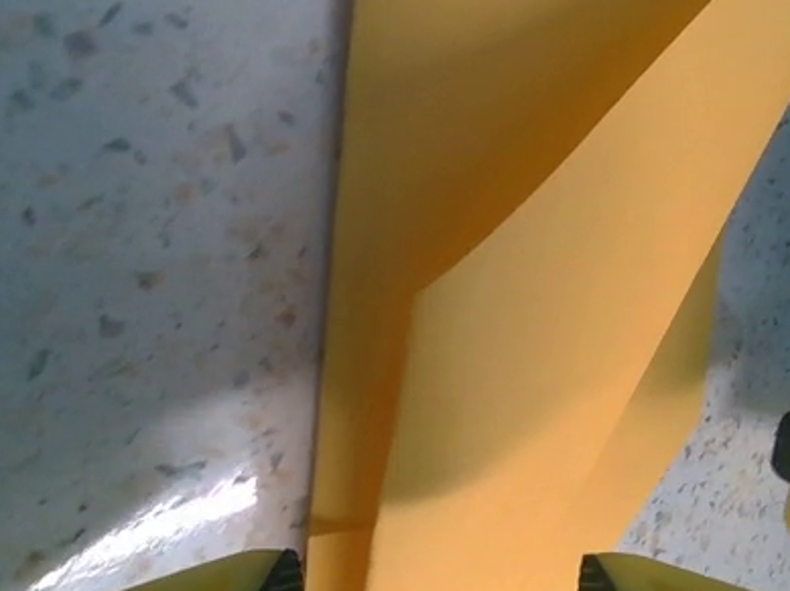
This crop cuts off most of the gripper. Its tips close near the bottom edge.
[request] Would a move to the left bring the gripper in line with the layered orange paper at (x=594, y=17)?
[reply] no
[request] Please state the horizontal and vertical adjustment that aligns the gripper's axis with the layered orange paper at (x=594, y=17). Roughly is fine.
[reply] right by 2 centimeters, up by 6 centimeters
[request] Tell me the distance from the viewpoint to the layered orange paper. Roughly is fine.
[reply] roughly 13 centimeters
